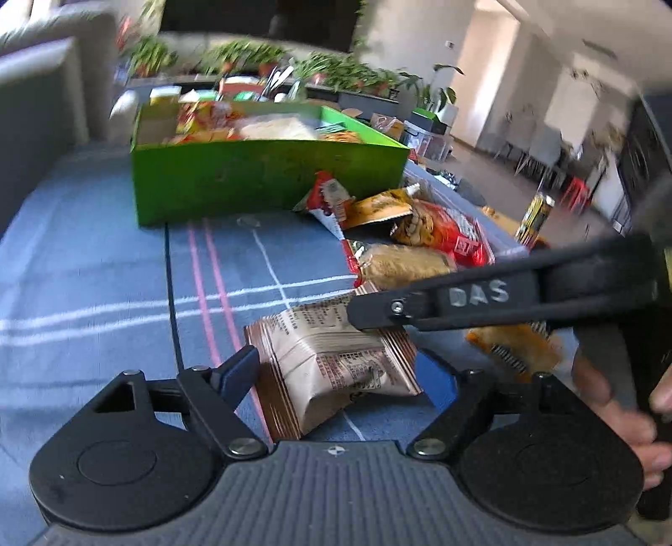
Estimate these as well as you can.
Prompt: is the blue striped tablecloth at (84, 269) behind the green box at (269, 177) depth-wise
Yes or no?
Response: no

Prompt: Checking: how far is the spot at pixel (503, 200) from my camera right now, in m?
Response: 2.3

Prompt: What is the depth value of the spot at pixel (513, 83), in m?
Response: 3.0

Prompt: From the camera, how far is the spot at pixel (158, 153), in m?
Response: 0.2

